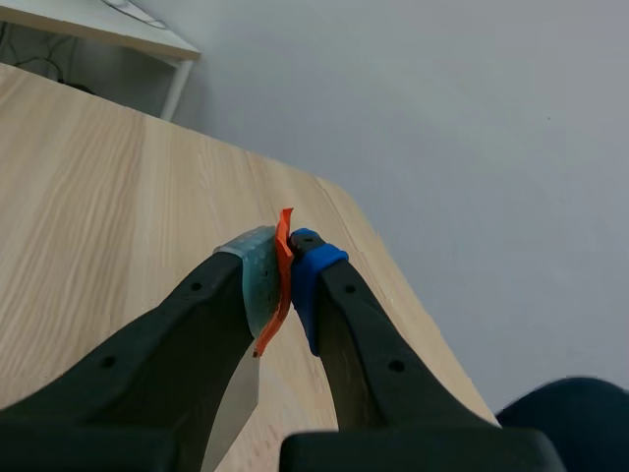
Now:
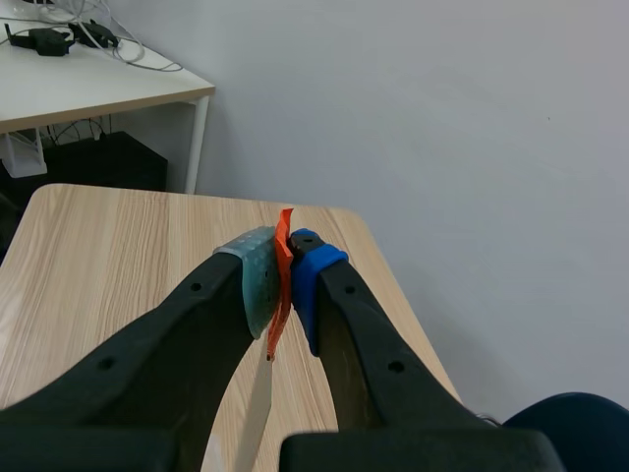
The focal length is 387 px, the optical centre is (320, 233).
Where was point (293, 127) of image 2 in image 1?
[279, 106]
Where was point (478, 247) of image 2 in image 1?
[454, 251]
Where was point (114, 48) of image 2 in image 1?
out of view
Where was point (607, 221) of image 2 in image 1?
[583, 232]
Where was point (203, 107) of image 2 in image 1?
[184, 71]
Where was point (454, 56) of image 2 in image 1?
[456, 52]
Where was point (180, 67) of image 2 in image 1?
[166, 27]
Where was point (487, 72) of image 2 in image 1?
[487, 71]
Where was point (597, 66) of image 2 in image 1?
[588, 78]
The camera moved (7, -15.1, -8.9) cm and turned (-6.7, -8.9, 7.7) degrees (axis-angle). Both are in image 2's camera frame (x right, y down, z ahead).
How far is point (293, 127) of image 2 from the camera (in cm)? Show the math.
Same point in image 1: (279, 106)
Lens distortion: small
With the camera's turn undone = (279, 106) rotated by (6.7, 8.9, -7.7) degrees = (318, 58)
Shift in y = 58 - 127 = -69 px
Pixels from centre = 58 - 233 = -175 px
Depth = (focal length · move down - pixels from centre · move ahead) / shift = (387 · (-15.1) - (-175) · (-8.9)) / (-69) = (-5843.7 - 1557.5) / (-69) = -7401.2 / (-69) = 107.3 cm
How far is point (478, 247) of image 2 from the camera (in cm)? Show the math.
Same point in image 1: (454, 251)
Lens distortion: small
With the camera's turn undone = (454, 251) rotated by (6.7, 8.9, -7.7) degrees = (525, 182)
Shift in y = 182 - 247 = -65 px
Pixels from centre = 182 - 233 = -51 px
Depth = (focal length · move down - pixels from centre · move ahead) / shift = (387 · (-15.1) - (-51) · (-8.9)) / (-65) = (-5843.7 - 453.9) / (-65) = -6297.6 / (-65) = 96.9 cm
